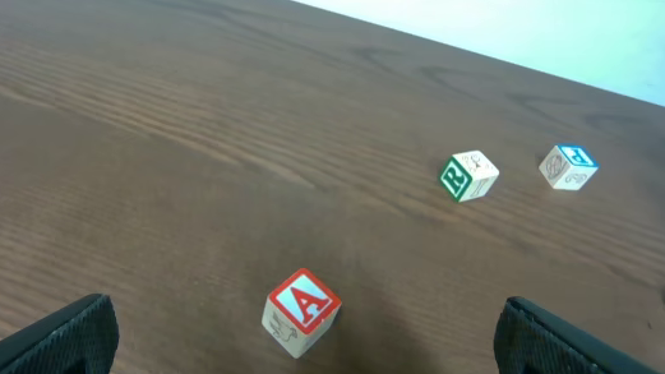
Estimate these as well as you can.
the wooden letter block seen at [568, 166]_width: 43 millimetres
